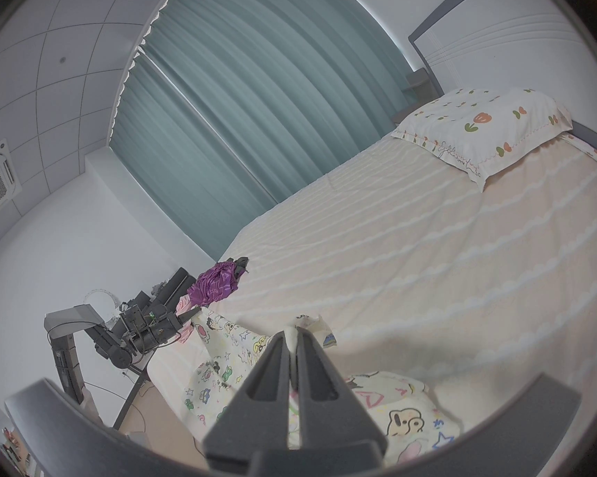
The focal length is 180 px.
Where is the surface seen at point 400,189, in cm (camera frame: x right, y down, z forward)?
(30.1, -14.4, 47.9)

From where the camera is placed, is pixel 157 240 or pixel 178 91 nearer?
pixel 178 91

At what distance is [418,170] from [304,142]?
1.146 metres

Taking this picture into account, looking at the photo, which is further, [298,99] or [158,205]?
[158,205]

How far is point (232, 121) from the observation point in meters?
1.381

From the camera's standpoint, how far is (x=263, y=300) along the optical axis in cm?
52.5

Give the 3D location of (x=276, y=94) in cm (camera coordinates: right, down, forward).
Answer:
(-16.3, -114.8, 119.1)

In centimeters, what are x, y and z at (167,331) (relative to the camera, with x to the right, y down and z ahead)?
(-33.4, 24.1, 36.0)

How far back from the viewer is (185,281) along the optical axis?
2.277m

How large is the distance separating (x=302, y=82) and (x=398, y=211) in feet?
4.342

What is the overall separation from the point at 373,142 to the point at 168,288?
9.491 feet

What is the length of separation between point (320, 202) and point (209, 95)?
1.492 metres

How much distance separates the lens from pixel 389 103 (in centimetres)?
111.1

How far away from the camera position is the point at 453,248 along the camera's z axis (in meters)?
0.249

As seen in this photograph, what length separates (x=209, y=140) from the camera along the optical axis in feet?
5.002

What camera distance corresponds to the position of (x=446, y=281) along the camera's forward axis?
0.223m

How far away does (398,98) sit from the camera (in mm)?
1069

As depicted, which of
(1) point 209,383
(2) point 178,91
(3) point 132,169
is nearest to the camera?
(1) point 209,383

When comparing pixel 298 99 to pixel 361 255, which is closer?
pixel 361 255

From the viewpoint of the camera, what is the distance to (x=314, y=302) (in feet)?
1.268

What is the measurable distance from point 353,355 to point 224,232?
7.610 feet

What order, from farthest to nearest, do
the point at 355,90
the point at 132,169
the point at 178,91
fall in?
the point at 132,169, the point at 178,91, the point at 355,90

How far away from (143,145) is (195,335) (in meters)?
2.472
